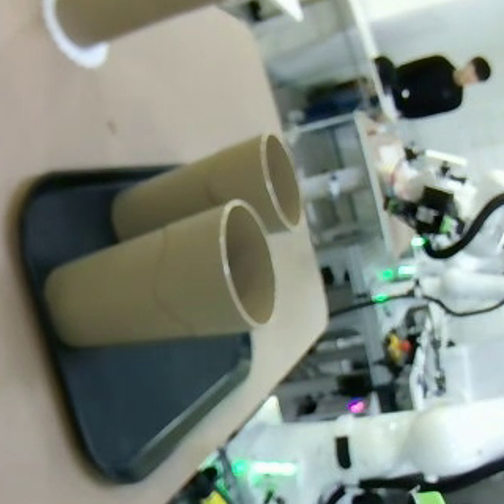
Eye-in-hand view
If you measured the cup located at 197,276 with a tape, what would you get along its longest side, in cm? A rough figure will do. Return JSON.

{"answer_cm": 17}

Find the true width of the cup located at 197,276. [cm] A rough figure will do. Return JSON.

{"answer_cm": 7}

